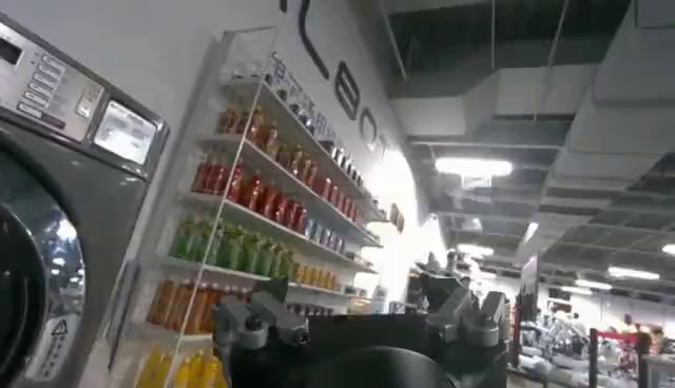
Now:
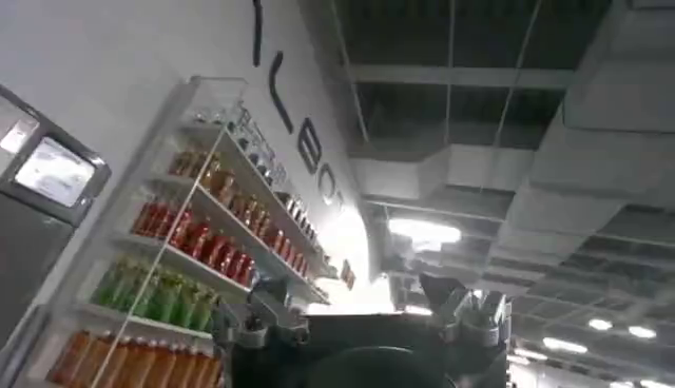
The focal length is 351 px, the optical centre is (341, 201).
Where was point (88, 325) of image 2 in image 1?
[170, 275]
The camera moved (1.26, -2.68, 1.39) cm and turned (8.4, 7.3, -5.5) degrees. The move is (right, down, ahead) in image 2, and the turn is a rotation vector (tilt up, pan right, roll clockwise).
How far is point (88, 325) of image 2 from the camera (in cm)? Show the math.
Same point in image 1: (170, 275)
Lens distortion: small
With the camera's turn undone = (170, 275) rotated by (-8.4, -7.3, 5.5) degrees = (92, 318)
Parallax in y = 318 - 325 = -7 px, too small to triangulate
Depth: about 143.2 cm
